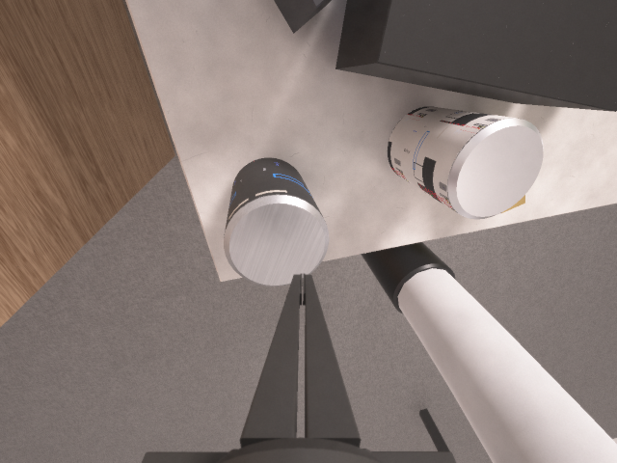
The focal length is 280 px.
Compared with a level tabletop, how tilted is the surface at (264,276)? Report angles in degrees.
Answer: 0°
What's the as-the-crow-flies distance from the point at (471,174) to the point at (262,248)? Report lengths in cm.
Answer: 15 cm
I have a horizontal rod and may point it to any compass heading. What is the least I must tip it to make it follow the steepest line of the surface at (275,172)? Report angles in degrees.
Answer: 90°
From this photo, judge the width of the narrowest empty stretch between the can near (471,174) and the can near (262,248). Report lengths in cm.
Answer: 9 cm
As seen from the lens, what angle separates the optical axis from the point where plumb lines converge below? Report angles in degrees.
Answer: 30°
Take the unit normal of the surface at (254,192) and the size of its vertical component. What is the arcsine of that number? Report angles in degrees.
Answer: 0°
